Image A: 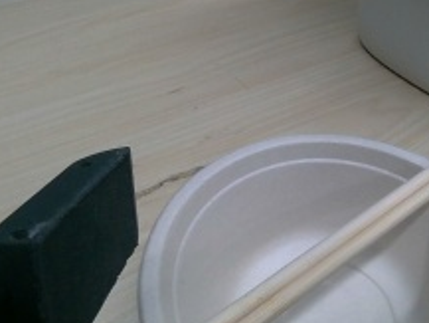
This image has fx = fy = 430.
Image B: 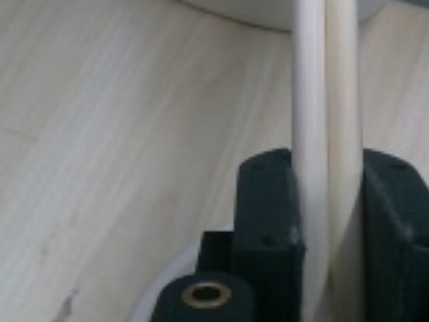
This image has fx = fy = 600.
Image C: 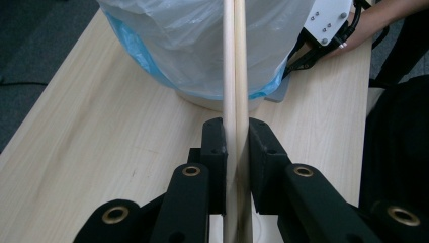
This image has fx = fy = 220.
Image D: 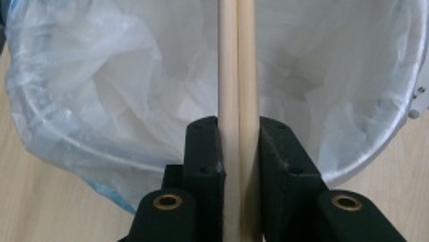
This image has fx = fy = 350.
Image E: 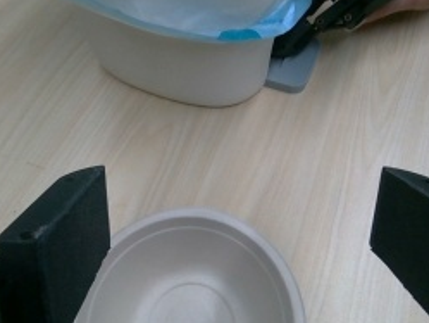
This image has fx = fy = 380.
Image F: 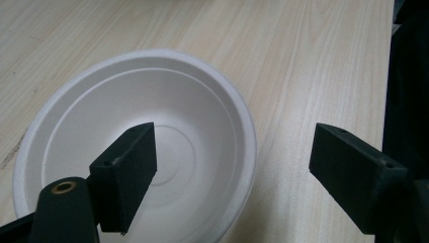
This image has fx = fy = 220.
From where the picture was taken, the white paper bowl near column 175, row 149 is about 6.5 inches away.
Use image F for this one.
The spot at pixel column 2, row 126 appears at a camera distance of 7.1 inches.
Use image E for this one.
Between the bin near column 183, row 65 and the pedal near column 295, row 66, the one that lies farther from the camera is the pedal.
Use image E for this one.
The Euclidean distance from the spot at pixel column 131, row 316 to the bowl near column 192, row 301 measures 1.6 inches.
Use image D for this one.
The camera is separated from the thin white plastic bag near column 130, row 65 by 10.3 inches.
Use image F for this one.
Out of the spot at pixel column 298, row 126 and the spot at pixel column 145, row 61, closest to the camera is the spot at pixel column 145, row 61.
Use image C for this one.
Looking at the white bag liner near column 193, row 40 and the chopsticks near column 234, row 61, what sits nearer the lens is the chopsticks.
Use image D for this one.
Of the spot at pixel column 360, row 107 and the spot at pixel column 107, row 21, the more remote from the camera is the spot at pixel column 107, row 21.
